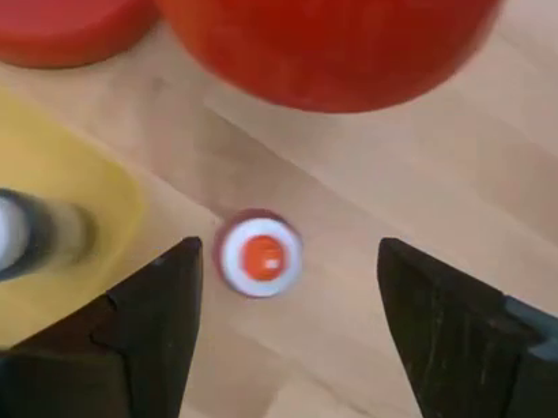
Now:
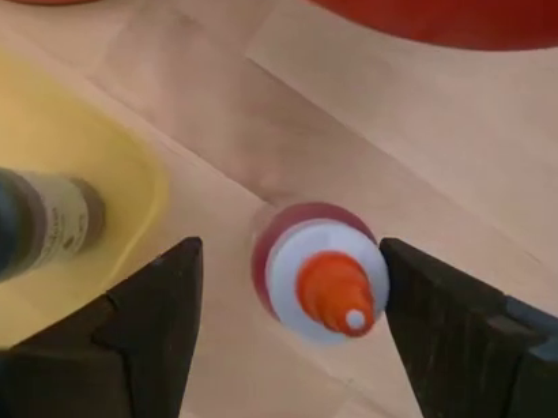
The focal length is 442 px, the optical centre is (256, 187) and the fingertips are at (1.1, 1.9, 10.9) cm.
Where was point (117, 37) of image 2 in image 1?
[104, 93]
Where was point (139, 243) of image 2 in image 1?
[125, 250]
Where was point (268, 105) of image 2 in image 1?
[223, 144]
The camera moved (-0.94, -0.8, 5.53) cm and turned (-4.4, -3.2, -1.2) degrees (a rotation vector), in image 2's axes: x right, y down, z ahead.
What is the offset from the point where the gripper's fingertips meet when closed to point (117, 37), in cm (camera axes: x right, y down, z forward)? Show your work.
In image 1: (104, 93)
Lens distortion: small
Without the rotation = (104, 93) rotated by (4.4, 3.2, 1.2) degrees = (131, 56)
Shift in y = 56 - 37 = 19 px
Pixels from centre = 56 - 187 = -131 px
Depth = (focal length * move down - pixels from centre * move ahead) / shift = (442 * (-0.8) - (-131) * 5.53) / 19 = (-353.6 - (-724.43)) / 19 = 370.83 / 19 = 19.5 cm
Right of the camera = (x - centre x) * depth / focal length = (117 - 256) * 19.5 / 442 = -6.1 cm
Down from the camera = (y - centre y) * depth / focal length = (37 - 187) * 19.5 / 442 = -6.6 cm
Offset = (right, down, depth) - fingertips = (-6.1, -6.6, 19.5) - (1.1, 1.9, 10.9) = (-7.2, -8.5, 8.6) cm
If I closed now, would that point be between the fingertips? no
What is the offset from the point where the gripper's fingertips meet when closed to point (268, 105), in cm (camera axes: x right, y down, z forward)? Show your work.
In image 1: (223, 144)
Lens distortion: small
Without the rotation = (223, 144) rotated by (4.4, 3.2, 1.2) degrees = (249, 109)
Shift in x = 249 - 268 = -19 px
Pixels from centre = 249 - 256 = -7 px
Depth = (focal length * move right - pixels from centre * move ahead) / shift = (442 * (-0.94) - (-7) * 5.53) / (-19) = (-415.48 - (-38.71)) / (-19) = -376.77 / (-19) = 19.8 cm
Right of the camera = (x - centre x) * depth / focal length = (268 - 256) * 19.8 / 442 = 0.5 cm
Down from the camera = (y - centre y) * depth / focal length = (105 - 187) * 19.8 / 442 = -3.7 cm
Offset = (right, down, depth) - fingertips = (0.5, -3.7, 19.8) - (1.1, 1.9, 10.9) = (-0.6, -5.6, 8.9) cm
If I closed now, would that point be between the fingertips? no
